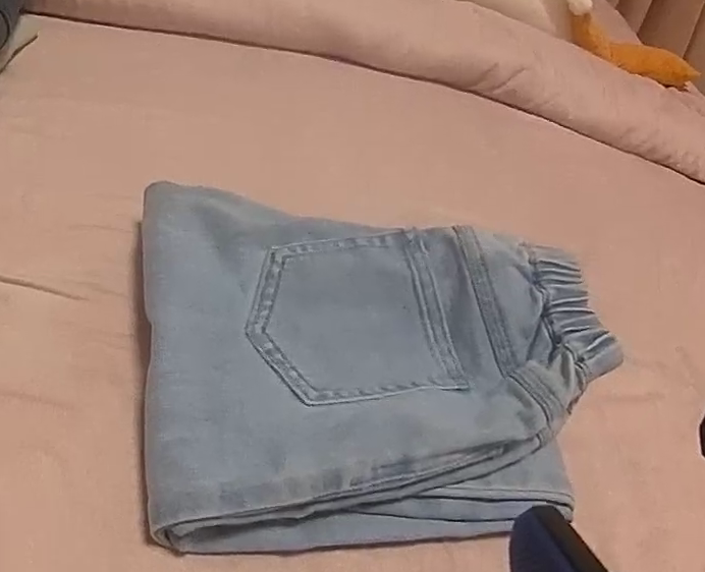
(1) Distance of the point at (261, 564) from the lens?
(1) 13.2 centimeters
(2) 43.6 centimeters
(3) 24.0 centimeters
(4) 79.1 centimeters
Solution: (3)
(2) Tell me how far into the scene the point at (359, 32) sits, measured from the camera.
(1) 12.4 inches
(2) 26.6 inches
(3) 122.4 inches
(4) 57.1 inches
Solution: (2)
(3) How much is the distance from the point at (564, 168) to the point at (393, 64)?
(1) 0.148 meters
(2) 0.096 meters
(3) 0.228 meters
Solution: (3)
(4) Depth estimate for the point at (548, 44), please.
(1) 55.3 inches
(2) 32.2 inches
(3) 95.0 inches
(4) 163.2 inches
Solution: (2)
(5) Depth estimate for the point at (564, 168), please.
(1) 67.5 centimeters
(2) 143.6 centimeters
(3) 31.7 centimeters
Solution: (1)
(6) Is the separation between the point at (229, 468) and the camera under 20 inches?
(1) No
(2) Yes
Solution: (2)
